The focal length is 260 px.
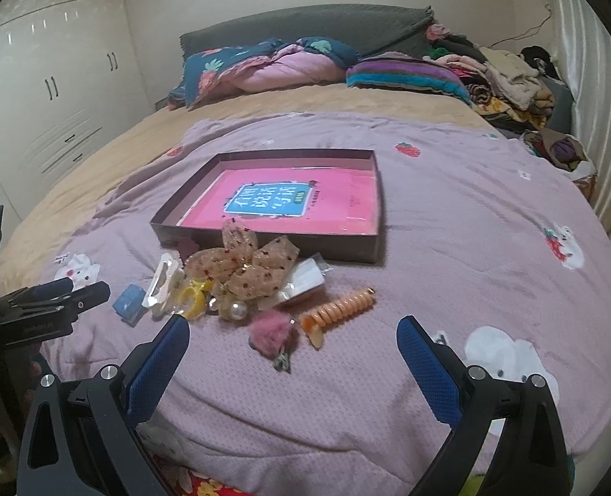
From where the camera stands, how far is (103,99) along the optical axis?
1.560 m

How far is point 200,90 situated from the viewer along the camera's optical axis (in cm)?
112.0

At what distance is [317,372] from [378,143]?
1.546 feet

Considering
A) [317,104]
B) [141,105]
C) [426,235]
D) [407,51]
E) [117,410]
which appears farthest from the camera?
[141,105]

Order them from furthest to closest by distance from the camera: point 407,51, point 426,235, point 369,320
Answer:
point 407,51
point 426,235
point 369,320

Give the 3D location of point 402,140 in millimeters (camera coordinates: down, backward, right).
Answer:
(-237, -506, 219)

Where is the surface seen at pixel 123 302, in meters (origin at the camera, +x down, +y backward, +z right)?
(0.065, -0.240, -0.212)

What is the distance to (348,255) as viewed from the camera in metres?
0.274

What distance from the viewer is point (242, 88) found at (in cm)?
116.2

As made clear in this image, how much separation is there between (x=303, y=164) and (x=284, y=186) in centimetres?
7.7

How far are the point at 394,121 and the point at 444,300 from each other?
558mm

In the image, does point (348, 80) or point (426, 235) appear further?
point (348, 80)

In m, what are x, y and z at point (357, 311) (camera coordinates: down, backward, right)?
(0.060, -0.235, 0.050)

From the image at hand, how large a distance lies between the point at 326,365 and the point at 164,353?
0.493 ft

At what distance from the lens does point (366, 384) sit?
182 millimetres

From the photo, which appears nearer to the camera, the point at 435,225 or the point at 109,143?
the point at 435,225

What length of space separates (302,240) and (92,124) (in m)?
2.584

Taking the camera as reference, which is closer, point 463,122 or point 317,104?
point 463,122

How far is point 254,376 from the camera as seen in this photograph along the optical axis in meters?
0.197

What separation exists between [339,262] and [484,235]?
207 millimetres

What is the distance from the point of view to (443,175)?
15.38 inches

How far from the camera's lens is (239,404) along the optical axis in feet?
0.580

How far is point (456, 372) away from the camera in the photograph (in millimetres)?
67
